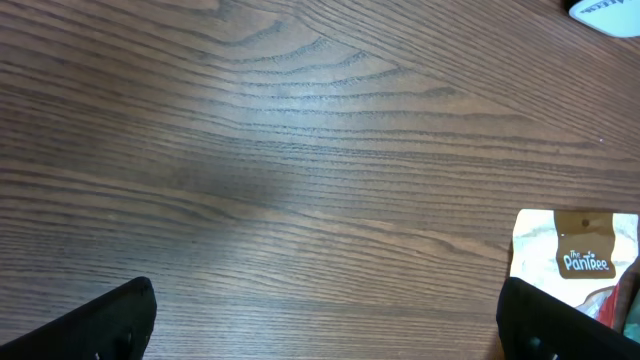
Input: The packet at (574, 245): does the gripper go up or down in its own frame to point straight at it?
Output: down
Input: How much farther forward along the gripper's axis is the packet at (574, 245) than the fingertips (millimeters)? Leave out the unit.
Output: 190
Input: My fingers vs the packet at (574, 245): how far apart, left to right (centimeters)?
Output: right: 25.4
